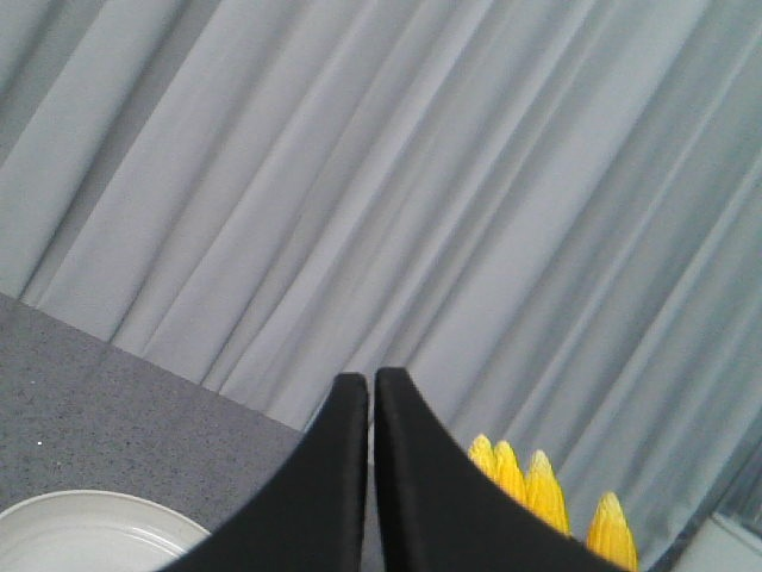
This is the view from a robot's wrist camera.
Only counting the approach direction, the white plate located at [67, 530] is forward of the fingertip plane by 21 cm.
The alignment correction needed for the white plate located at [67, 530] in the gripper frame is 20 cm to the left and 25 cm down.
